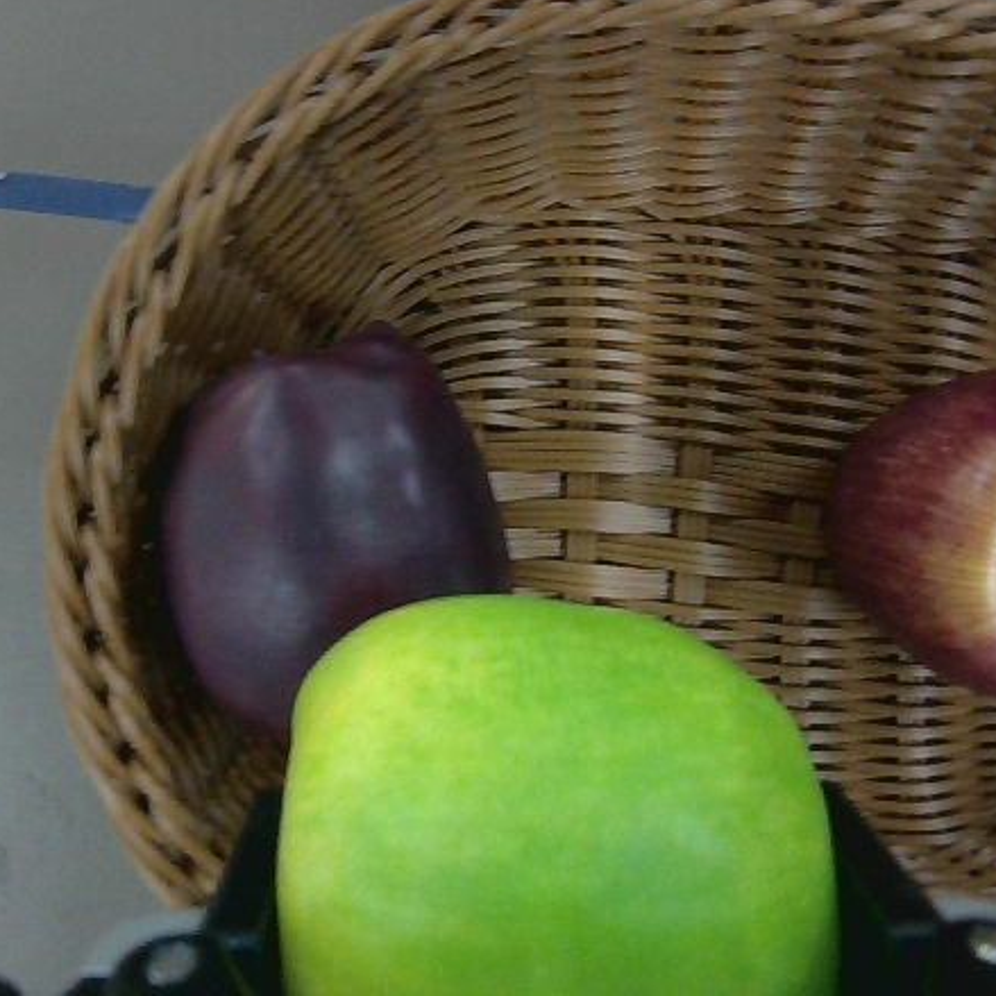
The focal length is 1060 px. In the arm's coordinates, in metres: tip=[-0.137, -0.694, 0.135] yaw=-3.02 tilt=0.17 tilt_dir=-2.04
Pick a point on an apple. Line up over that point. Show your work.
Apple: at (547, 797)
Going straight down, the gripper lands at: (542, 831)
Offset right in the picture ≈ -0.004 m
Offset up in the picture ≈ 0.015 m
Picture right, in the arm's axes = (cos(yaw), sin(yaw)) = (cos(-3.02), sin(-3.02)) = (-0.993, -0.121)
Picture up, in the arm's axes = (-sin(yaw), cos(yaw)) = (0.121, -0.993)
Move = offset right × picture right + offset up × picture up = -0.004 × (-0.993, -0.121) + 0.015 × (0.121, -0.993) = (0.006, -0.014) m
Goal = tip + move = (-0.137, -0.694) + (0.006, -0.014) = (-0.131, -0.708) m
Distance to move = √(0.006² + (-0.014)²) = 0.015 m
Lined up already (within 0.02 m)? 0.015 < 0.02, so yes
